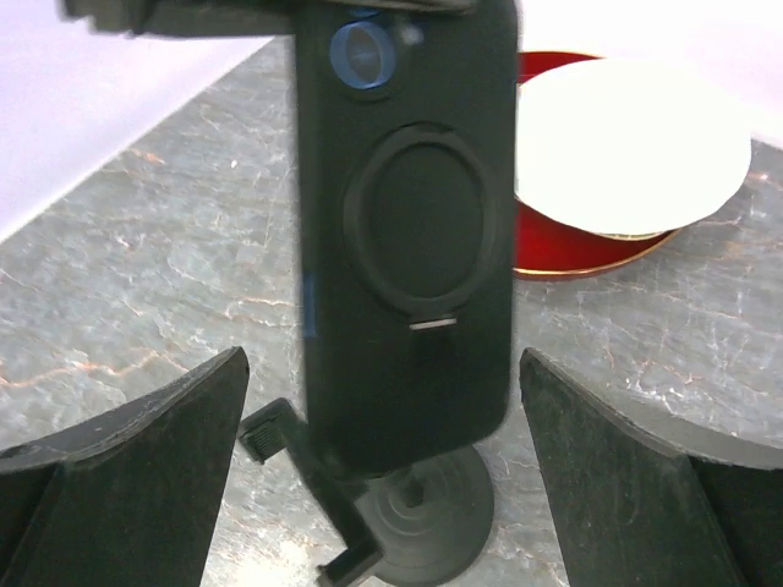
Along the approach direction, how far is the stand at x=414, y=526 past the fingertips?
0.4 in
Along the approach direction, how far is the white plate at x=634, y=147 past the fingertips?
[a] 24.0 in
[b] 48.5 in
[c] 11.9 in
[d] 5.9 in
c
Along the approach direction, how far is the red plate at x=553, y=250 past the fingertips?
[a] 8.9 in
[b] 13.5 in
[c] 20.4 in
a
My fingers vs the white plate at x=634, y=147: how far apart, left to right?
[a] left 9.0 in
[b] right 9.0 in
b
Does the red plate at x=553, y=250 lie left or right of the jaws?
[a] right
[b] left
a
